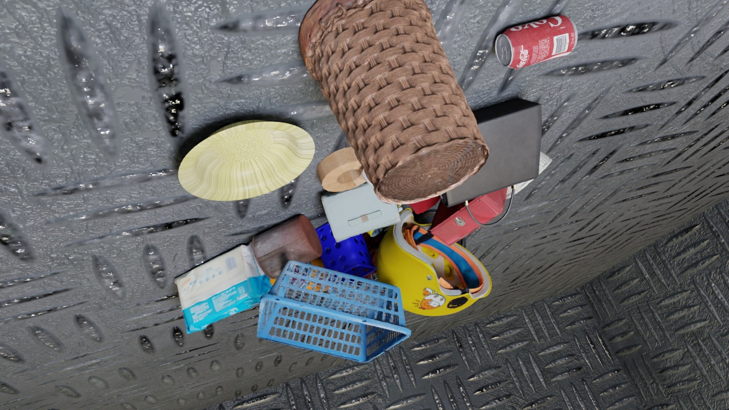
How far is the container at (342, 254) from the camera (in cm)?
107.3
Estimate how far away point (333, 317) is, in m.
0.972
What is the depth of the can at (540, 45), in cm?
69.9
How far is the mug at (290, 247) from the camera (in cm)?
100.0
